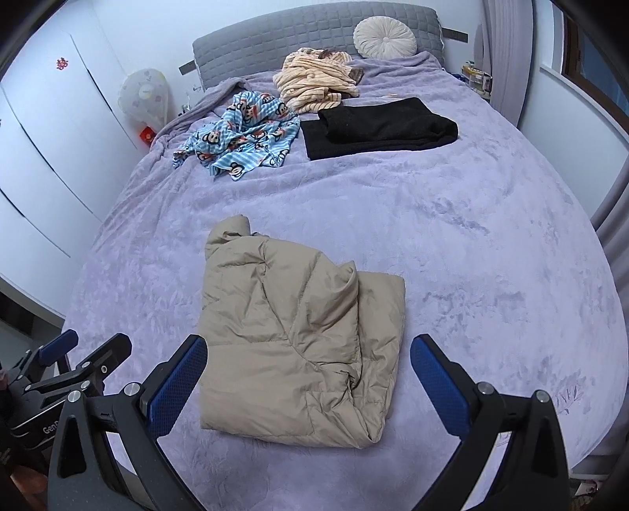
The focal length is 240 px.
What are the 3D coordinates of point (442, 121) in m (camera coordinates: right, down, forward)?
(0.408, -0.438, 0.554)

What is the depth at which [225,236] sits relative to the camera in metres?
0.40

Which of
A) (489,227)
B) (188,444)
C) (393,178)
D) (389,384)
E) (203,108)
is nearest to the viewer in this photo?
(389,384)

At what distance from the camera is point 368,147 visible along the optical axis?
605 millimetres

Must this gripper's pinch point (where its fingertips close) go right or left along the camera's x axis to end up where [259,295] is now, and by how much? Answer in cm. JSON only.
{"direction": "left", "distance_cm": 6.8}

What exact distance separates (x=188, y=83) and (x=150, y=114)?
1.324 ft

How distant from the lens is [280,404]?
9.81 inches

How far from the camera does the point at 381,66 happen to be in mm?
857

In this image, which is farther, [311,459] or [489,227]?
[489,227]

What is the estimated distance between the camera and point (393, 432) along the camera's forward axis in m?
0.27

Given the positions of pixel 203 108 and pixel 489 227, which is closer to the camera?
pixel 489 227

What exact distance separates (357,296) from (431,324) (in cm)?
15.5

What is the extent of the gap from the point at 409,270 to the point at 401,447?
0.30 meters

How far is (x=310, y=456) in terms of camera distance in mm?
276

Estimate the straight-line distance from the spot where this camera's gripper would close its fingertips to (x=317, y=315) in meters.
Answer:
0.17

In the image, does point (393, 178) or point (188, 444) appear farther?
point (393, 178)

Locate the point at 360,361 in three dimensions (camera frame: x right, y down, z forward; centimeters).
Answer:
(6.6, 11.9, 28.4)

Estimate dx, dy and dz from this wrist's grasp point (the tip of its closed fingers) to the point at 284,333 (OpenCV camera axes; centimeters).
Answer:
(-3.1, 4.8, 16.8)

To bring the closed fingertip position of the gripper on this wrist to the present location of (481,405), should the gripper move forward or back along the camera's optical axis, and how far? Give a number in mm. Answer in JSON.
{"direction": "back", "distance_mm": 72}

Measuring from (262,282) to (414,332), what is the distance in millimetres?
250

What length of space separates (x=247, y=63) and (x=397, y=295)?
1.67 meters

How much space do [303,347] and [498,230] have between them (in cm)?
46.6

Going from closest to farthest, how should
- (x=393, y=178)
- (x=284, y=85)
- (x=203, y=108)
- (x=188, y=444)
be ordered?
(x=188, y=444)
(x=393, y=178)
(x=284, y=85)
(x=203, y=108)

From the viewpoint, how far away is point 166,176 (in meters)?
0.79

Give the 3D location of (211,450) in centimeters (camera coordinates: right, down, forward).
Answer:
(-16.1, 30.8, 29.5)

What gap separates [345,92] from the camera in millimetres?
808

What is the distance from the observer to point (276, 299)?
0.32 metres
